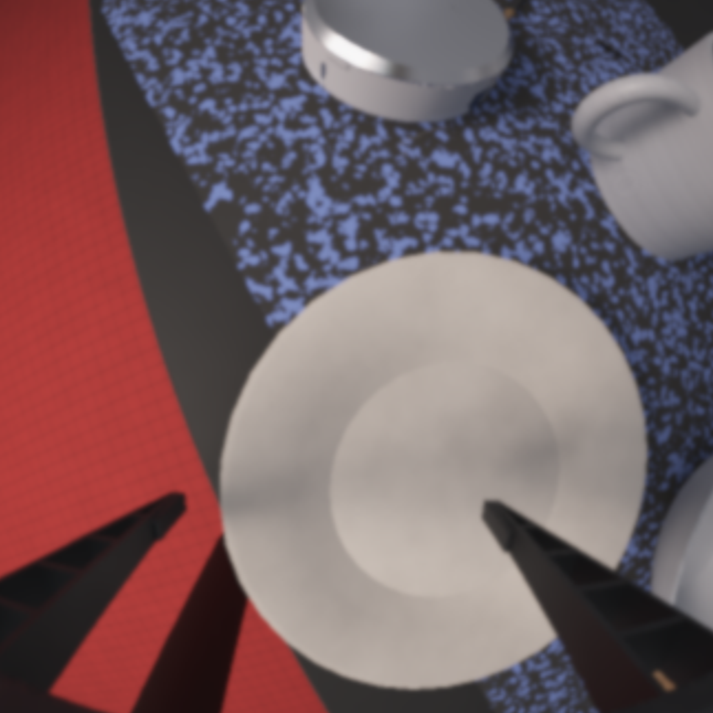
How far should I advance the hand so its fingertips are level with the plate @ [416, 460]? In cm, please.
~1.9 centimeters
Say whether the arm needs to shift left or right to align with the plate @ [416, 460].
right
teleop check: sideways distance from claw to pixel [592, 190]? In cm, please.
right: 11.9 centimeters
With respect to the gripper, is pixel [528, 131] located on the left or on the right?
right
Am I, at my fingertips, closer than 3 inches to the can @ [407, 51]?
no
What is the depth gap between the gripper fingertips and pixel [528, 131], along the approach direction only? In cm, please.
~4.3 centimeters
